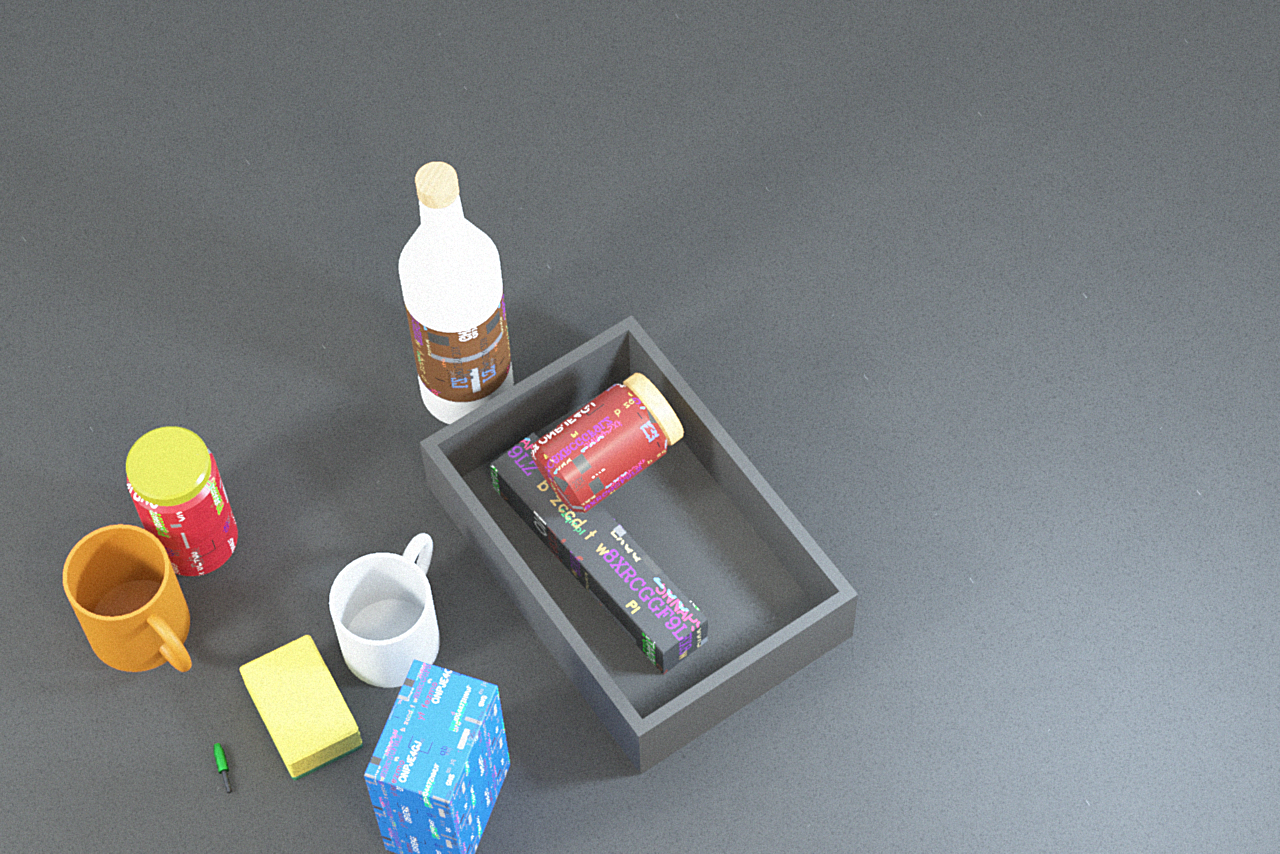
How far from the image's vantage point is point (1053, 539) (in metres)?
2.123

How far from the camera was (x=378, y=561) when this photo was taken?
6.708 ft

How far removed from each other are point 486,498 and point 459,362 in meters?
0.122

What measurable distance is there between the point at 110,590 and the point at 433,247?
0.391 m

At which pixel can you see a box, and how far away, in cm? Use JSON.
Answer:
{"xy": [604, 562], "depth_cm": 207.2}

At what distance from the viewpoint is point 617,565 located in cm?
207.0

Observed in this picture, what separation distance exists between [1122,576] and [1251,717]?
0.486ft

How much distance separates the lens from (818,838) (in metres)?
2.007

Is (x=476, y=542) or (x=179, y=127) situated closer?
(x=476, y=542)

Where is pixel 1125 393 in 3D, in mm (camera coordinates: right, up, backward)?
(394, 27, -2186)

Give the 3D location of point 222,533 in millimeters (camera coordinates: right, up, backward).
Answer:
(-324, -83, -2088)

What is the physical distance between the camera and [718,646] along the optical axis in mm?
2081

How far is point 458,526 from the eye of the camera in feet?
7.004

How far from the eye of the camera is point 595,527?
6.845 feet

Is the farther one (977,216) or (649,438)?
(977,216)

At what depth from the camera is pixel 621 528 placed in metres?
2.086

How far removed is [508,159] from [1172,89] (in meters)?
0.578

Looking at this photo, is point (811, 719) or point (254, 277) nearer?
point (811, 719)
